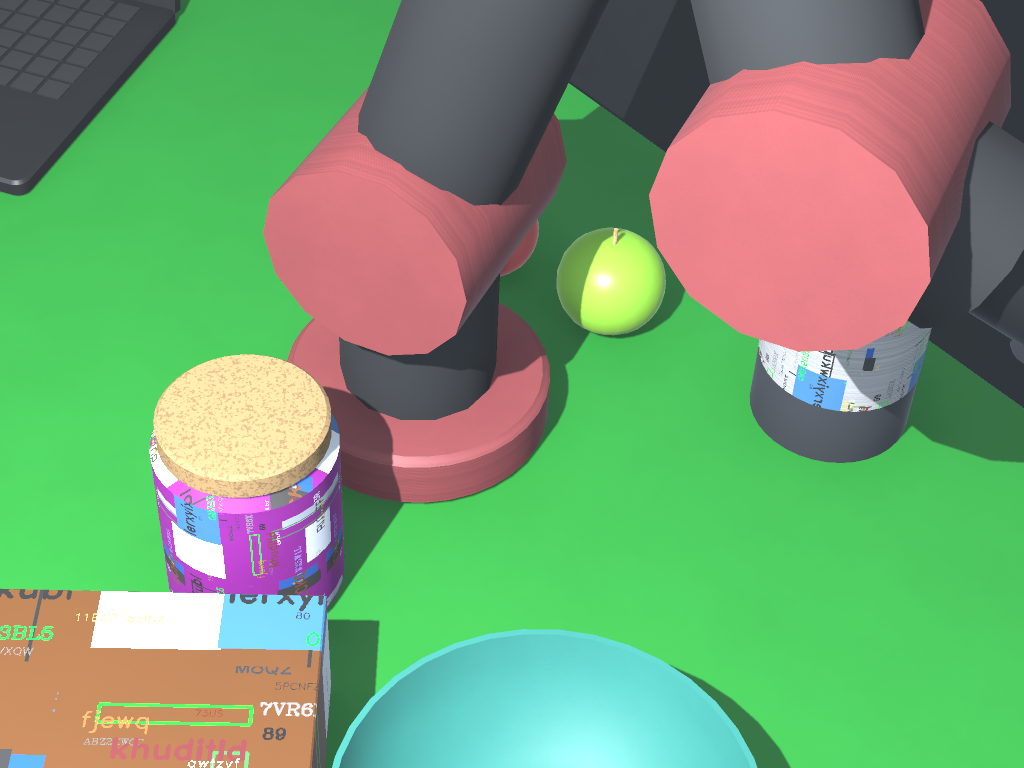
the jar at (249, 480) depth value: 34 in
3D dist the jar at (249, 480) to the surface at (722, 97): 12 in
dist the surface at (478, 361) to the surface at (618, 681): 8 in
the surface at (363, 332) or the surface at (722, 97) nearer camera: The surface at (722, 97)
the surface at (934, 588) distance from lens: 38 in
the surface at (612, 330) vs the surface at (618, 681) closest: The surface at (618, 681)
